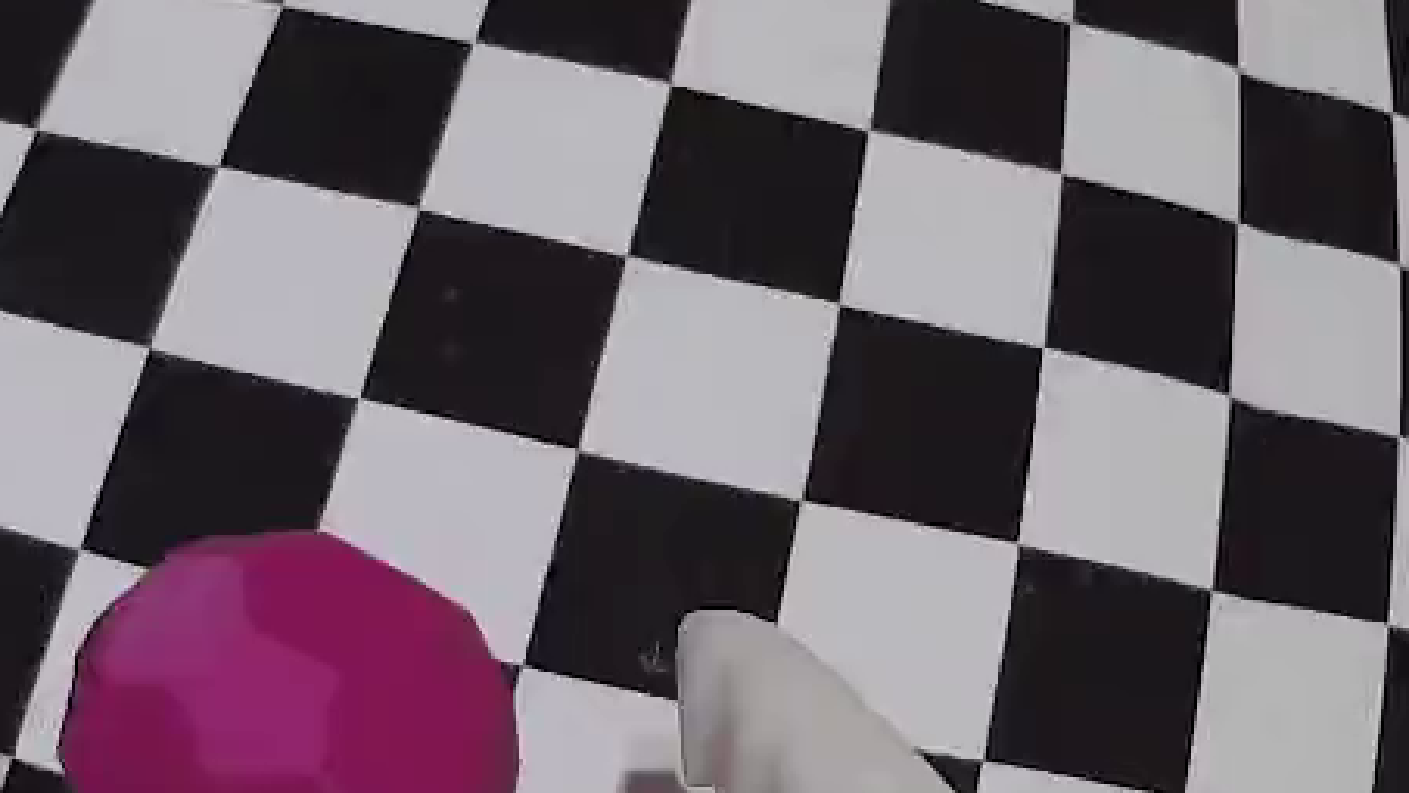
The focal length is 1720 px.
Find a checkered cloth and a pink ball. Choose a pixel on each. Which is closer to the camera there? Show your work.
Checkered cloth: pixel (726, 107), depth ≈ 16.7 cm
Pink ball: pixel (293, 763), depth ≈ 10.7 cm
Compare the depths: 10.7 < 16.7
Closer: pink ball
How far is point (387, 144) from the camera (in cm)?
16.4
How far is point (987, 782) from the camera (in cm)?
14.0
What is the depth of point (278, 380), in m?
0.154
